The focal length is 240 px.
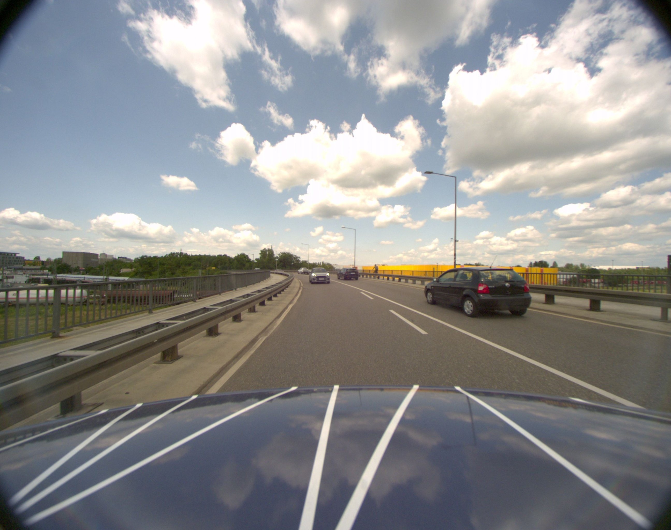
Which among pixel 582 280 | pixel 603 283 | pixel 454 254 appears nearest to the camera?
pixel 603 283

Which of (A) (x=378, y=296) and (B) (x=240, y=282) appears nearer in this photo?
(A) (x=378, y=296)

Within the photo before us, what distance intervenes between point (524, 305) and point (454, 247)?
1397 centimetres

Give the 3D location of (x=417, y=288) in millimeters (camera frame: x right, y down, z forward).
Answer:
(5553, 1436, 16173)

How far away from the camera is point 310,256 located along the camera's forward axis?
235ft

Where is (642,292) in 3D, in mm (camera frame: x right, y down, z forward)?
(10003, 807, 7701)

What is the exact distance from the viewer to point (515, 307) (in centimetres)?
534

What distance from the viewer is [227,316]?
502cm

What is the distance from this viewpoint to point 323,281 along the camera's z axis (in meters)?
22.0

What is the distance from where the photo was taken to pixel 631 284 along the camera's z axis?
315 inches

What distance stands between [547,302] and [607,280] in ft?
21.1

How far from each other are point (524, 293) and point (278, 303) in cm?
857

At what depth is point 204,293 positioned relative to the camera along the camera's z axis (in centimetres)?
1002

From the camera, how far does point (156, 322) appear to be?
253 inches

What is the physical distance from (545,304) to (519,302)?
1.72 ft

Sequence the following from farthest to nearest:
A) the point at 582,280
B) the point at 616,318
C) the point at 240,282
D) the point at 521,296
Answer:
the point at 240,282
the point at 582,280
the point at 616,318
the point at 521,296

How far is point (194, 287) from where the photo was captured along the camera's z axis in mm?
9135

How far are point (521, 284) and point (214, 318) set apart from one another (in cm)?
788

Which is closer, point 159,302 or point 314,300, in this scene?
point 159,302

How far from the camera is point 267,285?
1983cm

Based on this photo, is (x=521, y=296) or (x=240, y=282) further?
(x=240, y=282)

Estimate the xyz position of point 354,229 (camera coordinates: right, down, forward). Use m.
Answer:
(3.33, -7.11, 43.51)

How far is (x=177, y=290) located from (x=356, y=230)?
37.3 metres
